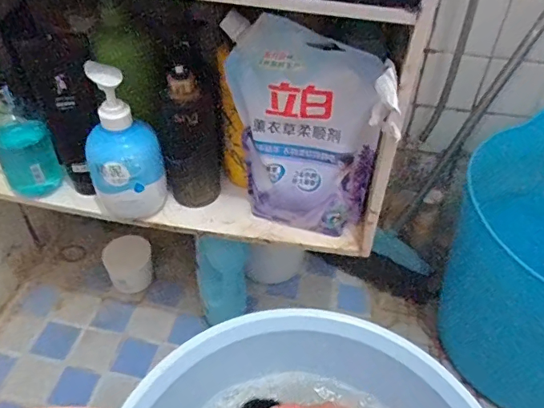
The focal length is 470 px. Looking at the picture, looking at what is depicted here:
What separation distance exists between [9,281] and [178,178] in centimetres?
48.4

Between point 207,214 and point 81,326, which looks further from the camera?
point 81,326

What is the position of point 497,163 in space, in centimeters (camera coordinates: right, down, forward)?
(44.3, -7.9, 90.9)

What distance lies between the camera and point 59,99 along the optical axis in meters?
0.560

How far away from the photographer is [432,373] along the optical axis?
50.4cm

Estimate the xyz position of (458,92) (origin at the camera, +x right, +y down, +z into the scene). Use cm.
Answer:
(35.3, -21.1, 88.1)

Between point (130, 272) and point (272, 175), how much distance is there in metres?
0.475

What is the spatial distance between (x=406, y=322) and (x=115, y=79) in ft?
2.342

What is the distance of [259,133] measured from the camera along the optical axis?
1.791 feet

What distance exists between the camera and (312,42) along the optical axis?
48.0 cm

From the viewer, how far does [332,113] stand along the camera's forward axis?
51.2 cm

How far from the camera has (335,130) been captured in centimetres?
51.8

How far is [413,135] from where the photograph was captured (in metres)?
0.970

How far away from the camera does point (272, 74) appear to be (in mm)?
515

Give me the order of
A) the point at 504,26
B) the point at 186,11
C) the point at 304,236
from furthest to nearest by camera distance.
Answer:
the point at 504,26
the point at 304,236
the point at 186,11

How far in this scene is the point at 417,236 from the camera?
94.8 centimetres

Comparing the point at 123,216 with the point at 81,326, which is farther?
the point at 81,326

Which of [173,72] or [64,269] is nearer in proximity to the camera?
[173,72]

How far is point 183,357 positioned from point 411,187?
682 millimetres

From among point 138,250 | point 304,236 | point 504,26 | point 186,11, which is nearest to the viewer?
point 186,11

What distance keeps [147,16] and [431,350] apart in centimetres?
76.0

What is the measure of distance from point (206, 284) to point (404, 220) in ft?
1.373

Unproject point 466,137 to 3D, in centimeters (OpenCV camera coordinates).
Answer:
(38.7, -13.2, 92.2)
